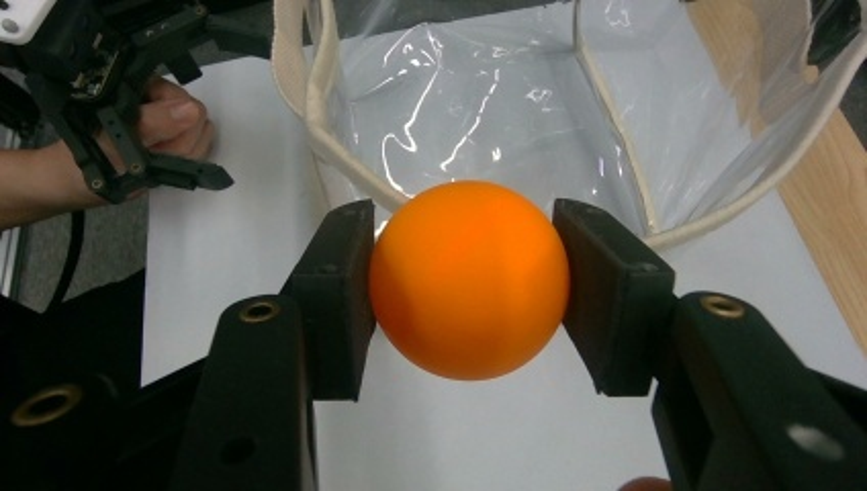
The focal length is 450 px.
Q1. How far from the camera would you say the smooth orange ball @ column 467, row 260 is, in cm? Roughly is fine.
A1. I'd say 9 centimetres.

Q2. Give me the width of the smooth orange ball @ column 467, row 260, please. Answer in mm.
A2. Approximately 41 millimetres.

